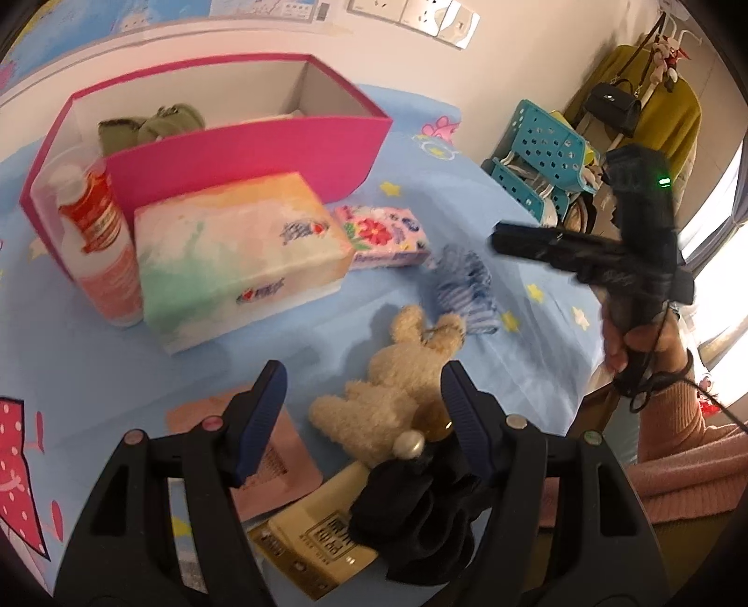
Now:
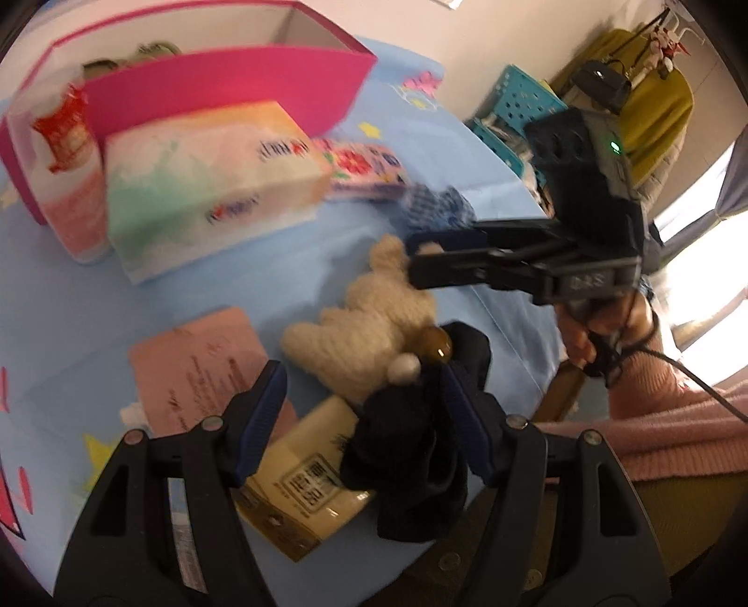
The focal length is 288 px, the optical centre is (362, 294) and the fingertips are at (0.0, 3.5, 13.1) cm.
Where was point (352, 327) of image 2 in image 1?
[373, 405]
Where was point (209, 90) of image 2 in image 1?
[231, 163]
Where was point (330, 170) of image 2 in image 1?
[351, 247]
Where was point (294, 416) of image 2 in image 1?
[320, 478]
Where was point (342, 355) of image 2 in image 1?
[363, 430]
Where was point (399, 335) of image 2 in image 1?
[415, 408]
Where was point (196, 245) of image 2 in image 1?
[227, 321]
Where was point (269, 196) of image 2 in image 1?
[293, 278]
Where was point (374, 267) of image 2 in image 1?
[395, 339]
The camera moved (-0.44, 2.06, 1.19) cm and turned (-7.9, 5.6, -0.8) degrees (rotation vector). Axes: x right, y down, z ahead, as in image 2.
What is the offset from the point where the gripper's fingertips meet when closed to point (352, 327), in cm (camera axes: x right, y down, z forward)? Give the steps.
Match in image 1: (373, 405)
Lens distortion: too large to triangulate
Estimated depth ≈ 13.3 cm
Right of the camera = (x - centre x) * depth / focal length = (352 - 362) * 13.3 / 288 = -0.5 cm
Down from the camera = (y - centre y) * depth / focal length = (327 - 294) * 13.3 / 288 = 1.5 cm
Offset = (right, down, depth) - fingertips = (-0.5, 1.5, 13.3) - (0.0, 3.5, 13.1) = (-0.5, -2.0, 0.2) cm
Between the fingers? maybe
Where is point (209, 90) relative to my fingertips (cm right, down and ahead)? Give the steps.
Match in image 1: (231, 163)
Lens distortion: too large to triangulate
Estimated depth ≈ 12.8 cm
Right of the camera ≈ -9.6 cm
Down from the camera ≈ -12.8 cm
Offset = (right, down, depth) - fingertips = (-9.6, -12.8, 12.8) - (0.0, 3.5, 13.1) = (-9.6, -16.3, -0.3) cm
Between the fingers? no
